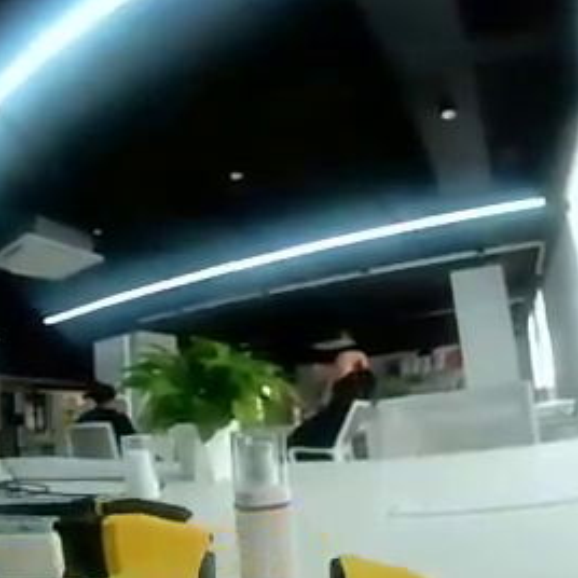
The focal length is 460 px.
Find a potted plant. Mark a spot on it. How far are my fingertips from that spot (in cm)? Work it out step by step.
Where the fingertips would meet: at (327, 526), depth ≈ 12.8 cm
Potted plant: at (203, 393), depth ≈ 91.9 cm
Ahead = object depth - fingertip depth = 91.9 - 12.8 = 79.1 cm
Right of the fingertips ≈ -18.6 cm
Down from the fingertips ≈ 5.4 cm
Distance = √(ahead² + right² + down²) = √(79.1² + (-18.6)² + 5.4²) = 81.4 cm
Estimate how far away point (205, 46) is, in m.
2.03
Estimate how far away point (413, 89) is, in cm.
240.7
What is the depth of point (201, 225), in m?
3.73
